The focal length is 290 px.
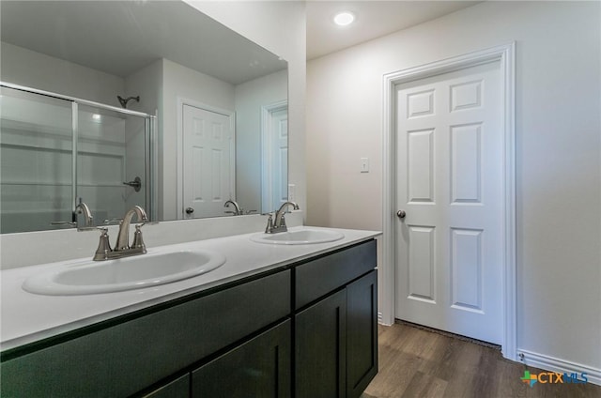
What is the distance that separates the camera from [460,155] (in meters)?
2.06

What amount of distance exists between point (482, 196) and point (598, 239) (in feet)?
1.98

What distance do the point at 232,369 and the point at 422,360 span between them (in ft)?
4.97

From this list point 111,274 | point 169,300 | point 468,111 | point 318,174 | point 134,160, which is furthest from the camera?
point 318,174

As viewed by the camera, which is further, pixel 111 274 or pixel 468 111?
pixel 468 111

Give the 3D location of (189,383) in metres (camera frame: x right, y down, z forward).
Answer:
(-0.26, 0.43, 0.67)

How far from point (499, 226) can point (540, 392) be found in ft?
3.05

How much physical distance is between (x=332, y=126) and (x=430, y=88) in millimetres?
811

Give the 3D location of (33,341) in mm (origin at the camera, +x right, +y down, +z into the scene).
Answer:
(-427, 227, 463)

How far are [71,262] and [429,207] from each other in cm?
213

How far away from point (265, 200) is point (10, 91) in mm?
1124

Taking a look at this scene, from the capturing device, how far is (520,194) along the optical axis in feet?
5.80

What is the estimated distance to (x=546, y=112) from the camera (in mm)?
1691

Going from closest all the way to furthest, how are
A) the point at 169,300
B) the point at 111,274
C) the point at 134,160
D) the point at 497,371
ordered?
the point at 169,300 → the point at 111,274 → the point at 134,160 → the point at 497,371

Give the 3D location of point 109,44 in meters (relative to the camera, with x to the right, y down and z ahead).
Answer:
(-0.70, -0.57, 1.06)

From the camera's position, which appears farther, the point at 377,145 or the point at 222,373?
the point at 377,145

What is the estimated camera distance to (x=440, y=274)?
2.16 m

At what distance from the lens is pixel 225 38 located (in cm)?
146

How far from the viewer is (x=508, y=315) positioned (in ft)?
5.93

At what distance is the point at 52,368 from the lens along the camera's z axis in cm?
48

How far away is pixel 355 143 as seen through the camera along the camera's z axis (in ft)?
8.00

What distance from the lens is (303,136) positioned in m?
1.97

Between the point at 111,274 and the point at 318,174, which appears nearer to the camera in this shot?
the point at 111,274
